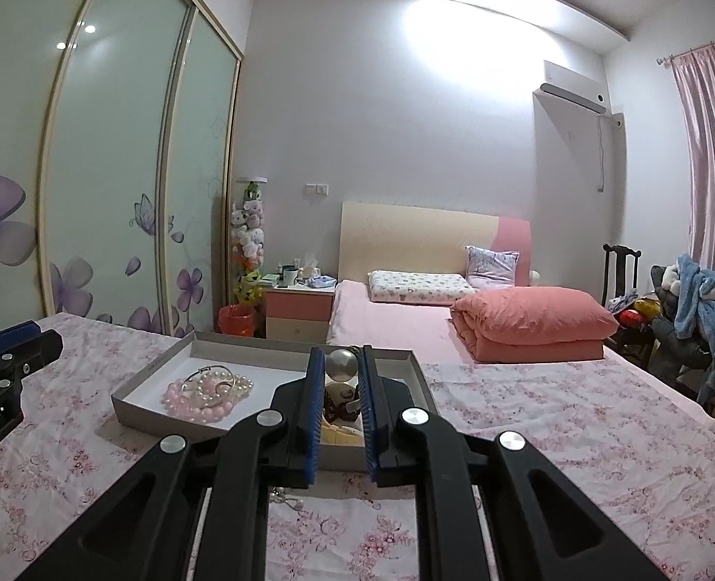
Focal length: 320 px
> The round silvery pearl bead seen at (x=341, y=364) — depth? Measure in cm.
Depth: 12.0 cm.
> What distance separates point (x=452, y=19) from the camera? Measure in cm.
About 189.2 cm.
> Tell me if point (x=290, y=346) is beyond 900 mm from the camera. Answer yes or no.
no
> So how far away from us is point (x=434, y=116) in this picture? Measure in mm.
About 2107 mm from the camera.
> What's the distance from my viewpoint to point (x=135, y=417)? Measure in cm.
Its depth is about 23.6 cm.
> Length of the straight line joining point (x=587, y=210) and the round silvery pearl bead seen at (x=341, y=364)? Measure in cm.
I get 307.5 cm.
